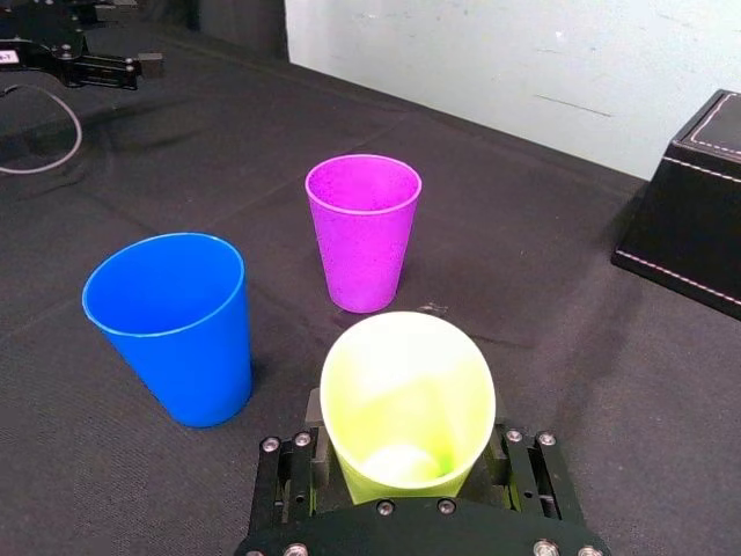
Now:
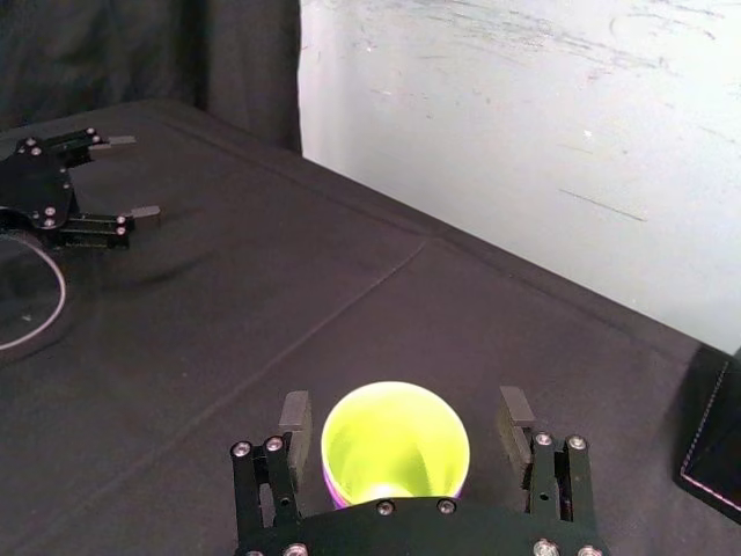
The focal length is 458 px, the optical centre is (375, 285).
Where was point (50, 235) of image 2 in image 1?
[66, 70]
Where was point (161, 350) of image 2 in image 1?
[167, 187]
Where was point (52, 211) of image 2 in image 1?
[68, 47]
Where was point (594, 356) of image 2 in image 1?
[553, 189]
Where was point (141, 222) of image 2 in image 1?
[147, 67]
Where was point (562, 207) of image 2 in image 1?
[537, 113]
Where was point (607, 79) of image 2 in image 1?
out of view
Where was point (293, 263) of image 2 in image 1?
[284, 132]
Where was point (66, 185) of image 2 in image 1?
[78, 30]
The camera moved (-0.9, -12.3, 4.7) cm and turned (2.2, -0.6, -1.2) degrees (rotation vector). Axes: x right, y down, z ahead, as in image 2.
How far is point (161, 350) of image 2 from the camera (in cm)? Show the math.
Same point in image 1: (167, 187)
Lens distortion: small
With the camera's turn undone = (167, 187) rotated by (-2.2, 0.6, 1.2) degrees = (176, 201)
Disparity in y = 201 − 350 = -149 px
Pixels from centre = 201 − 285 = -84 px
Depth = (focal length × move down − pixels from centre × move ahead) ÷ disparity = (458 × (-12.3) − (-84) × 4.7) ÷ (-149) = (-5633.4 − (-394.8)) ÷ (-149) = -5238.6 ÷ (-149) = 35.2 cm
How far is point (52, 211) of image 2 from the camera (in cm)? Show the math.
Same point in image 1: (68, 47)
Lens distortion: small
With the camera's turn undone = (68, 47) rotated by (-2.2, 0.6, 1.2) degrees = (85, 64)
Disparity in y = 64 − 211 = -147 px
Pixels from centre = 64 − 285 = -221 px
Depth = (focal length × move down − pixels from centre × move ahead) ÷ disparity = (458 × (-12.3) − (-221) × 4.7) ÷ (-147) = (-5633.4 − (-1038.7)) ÷ (-147) = -4594.7 ÷ (-147) = 31.3 cm
